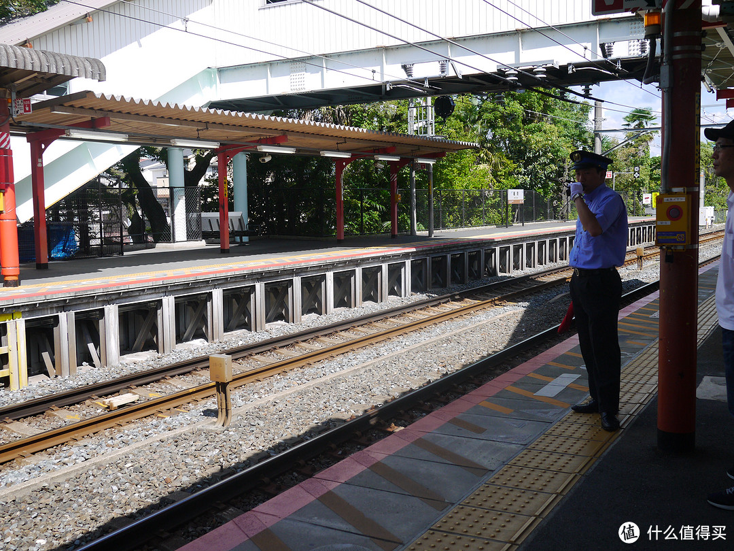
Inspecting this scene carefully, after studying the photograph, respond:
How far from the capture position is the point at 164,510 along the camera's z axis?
4.36 metres

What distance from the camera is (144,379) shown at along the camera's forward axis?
27.4 ft

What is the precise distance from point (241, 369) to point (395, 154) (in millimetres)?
14438

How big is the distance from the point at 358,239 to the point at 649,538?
20680 millimetres

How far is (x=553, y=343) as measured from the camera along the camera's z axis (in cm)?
1013

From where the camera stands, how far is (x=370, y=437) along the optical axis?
6.07 m

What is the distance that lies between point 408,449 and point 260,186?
25.1 metres

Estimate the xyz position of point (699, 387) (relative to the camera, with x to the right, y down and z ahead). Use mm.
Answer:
(3002, 1009, 5793)

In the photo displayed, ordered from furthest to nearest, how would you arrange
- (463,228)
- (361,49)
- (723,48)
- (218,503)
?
(463,228)
(361,49)
(723,48)
(218,503)

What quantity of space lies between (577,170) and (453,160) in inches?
1203

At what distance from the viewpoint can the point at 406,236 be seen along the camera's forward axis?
2566 cm

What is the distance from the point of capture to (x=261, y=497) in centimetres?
490

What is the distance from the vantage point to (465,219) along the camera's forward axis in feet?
111

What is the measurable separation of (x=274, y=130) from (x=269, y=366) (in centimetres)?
825

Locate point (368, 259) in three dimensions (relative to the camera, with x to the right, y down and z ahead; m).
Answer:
(0.04, -0.38, 15.14)

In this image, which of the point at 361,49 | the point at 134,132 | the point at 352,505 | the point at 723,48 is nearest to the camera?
the point at 352,505

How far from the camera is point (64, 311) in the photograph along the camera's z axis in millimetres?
9094

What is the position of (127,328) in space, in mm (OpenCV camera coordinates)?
(-3909, 871, 10477)

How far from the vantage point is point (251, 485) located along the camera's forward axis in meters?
4.99

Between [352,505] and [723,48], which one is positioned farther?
[723,48]

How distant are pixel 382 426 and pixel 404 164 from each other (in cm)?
1763

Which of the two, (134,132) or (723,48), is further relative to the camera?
(134,132)

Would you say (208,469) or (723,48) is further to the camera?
(723,48)
